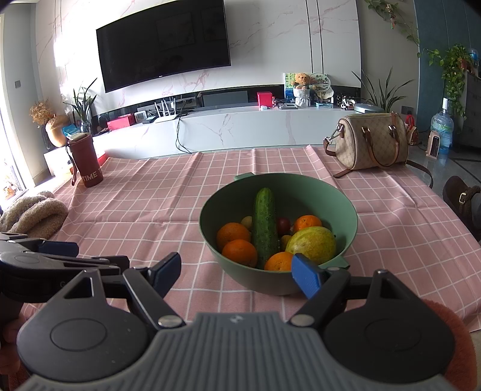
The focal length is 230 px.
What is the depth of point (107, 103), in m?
1.837
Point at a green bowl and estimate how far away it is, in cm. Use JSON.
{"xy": [346, 217], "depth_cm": 27.0}
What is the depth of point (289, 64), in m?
1.622
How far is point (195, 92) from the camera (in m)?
1.812
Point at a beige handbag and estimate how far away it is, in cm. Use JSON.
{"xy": [370, 141], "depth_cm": 45.2}
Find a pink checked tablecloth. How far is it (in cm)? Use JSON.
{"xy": [150, 204], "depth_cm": 46.1}
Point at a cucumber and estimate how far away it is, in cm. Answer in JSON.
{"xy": [265, 226], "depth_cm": 29.7}
